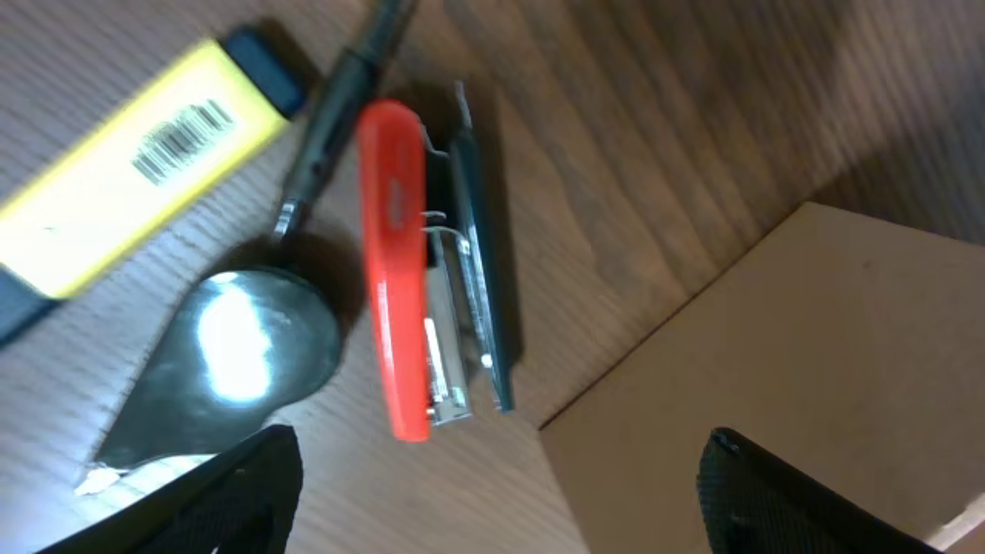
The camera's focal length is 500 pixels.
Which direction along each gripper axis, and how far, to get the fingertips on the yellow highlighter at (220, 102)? left: 0.064 metres, up: 0.058 metres and forward: 0.052 metres
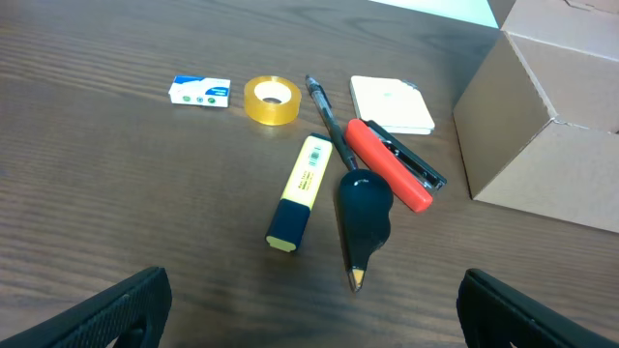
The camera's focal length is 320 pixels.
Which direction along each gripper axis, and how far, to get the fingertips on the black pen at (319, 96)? right: 0.008 metres, up: 0.001 metres and forward: 0.261 metres
